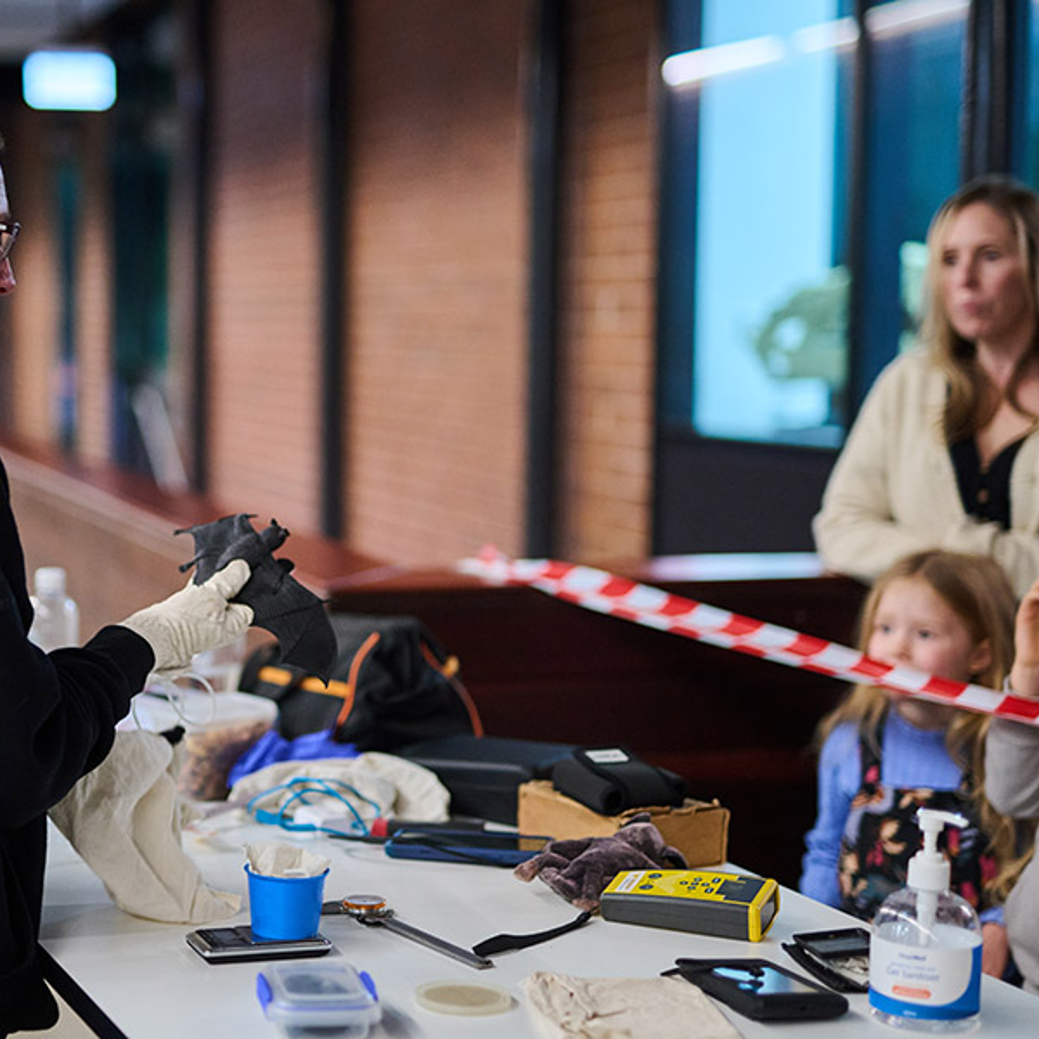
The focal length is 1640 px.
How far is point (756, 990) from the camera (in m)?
1.644
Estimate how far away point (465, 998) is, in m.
1.637
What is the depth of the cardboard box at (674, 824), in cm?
225.0
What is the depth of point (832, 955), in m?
1.767
